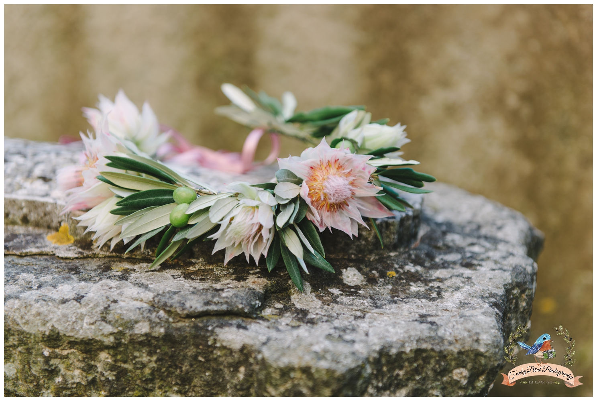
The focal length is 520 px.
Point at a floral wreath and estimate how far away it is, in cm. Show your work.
Pixel: (245, 206)
Endpoints: (60, 185), (432, 179)
Apparent size = √((432 − 60)² + (185 − 179)²) = 372 px
Physical size ≈ 23.2 cm
Distance = focal length × physical size / apparent size = 520 × 23.2 / 372 = 32.4 cm
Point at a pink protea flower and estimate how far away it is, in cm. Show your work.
Pixel: (336, 187)
Endpoints: (301, 154), (379, 217)
Apparent size = √((379 − 301)² + (217 − 154)²) = 100 px
Physical size ≈ 6.0 cm
Distance = focal length × physical size / apparent size = 520 × 6.0 / 100 = 31.2 cm
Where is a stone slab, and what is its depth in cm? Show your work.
Pixel: (272, 322)
Endpoints: (5, 338), (531, 296)
Apparent size = √((531 − 5)² + (338 − 296)²) = 528 px
Physical size ≈ 30.6 cm
Distance = focal length × physical size / apparent size = 520 × 30.6 / 528 = 30.1 cm
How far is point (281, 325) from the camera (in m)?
0.291
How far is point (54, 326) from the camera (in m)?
0.298
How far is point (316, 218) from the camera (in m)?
0.313
